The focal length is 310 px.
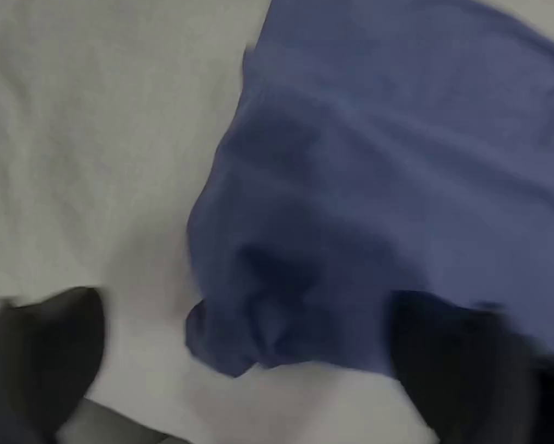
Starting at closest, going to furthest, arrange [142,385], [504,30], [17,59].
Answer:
[142,385], [17,59], [504,30]

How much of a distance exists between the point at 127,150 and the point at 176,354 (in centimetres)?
10.8

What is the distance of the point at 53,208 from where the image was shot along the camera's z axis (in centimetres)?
13.9

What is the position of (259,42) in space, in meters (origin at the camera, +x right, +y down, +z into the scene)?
(-0.010, -0.114, 0.176)

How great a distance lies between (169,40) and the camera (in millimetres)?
171

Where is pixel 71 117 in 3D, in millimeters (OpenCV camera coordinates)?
(-123, -56, 150)

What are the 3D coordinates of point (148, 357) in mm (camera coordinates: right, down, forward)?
(-58, 68, 134)

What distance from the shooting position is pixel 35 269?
0.132 meters

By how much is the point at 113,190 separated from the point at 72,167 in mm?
30

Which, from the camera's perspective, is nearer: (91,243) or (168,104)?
(91,243)

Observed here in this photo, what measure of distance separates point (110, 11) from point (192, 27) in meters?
0.072

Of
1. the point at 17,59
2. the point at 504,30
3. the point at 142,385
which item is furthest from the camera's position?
the point at 504,30

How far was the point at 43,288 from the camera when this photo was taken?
132 millimetres

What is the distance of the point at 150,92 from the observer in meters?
0.160

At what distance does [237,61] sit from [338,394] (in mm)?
197

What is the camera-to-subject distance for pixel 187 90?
0.164m

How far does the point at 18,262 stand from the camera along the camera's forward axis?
0.430 ft

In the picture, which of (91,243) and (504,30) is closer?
(91,243)

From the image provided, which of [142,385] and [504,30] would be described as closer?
[142,385]

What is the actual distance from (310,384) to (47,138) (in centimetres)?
19.6

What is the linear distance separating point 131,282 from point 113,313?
18 millimetres

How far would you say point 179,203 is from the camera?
150 mm

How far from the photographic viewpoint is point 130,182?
0.148 m
